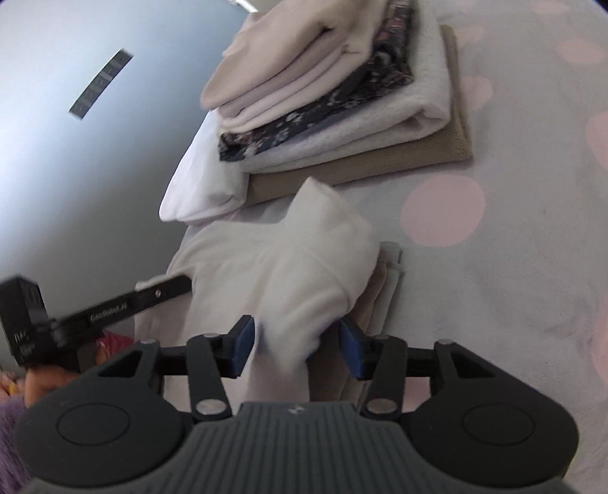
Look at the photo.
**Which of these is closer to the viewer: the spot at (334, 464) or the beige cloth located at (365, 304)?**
The spot at (334, 464)

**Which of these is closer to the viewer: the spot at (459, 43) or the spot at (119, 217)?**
The spot at (459, 43)

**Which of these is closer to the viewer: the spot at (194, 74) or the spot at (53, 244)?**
The spot at (53, 244)

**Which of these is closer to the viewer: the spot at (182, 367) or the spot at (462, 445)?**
The spot at (462, 445)

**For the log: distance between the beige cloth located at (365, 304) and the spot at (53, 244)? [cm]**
137.3cm

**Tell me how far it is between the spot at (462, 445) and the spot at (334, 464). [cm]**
2.6cm

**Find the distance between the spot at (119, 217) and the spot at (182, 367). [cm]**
134.5cm

